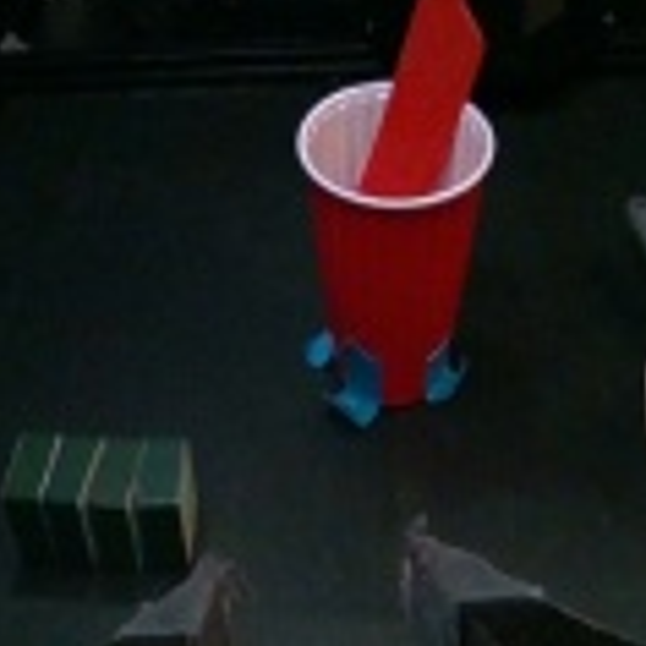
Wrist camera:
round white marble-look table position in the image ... not in view
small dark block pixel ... <101, 506>
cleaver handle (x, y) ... not in view
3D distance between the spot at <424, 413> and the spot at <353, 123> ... 11.6cm
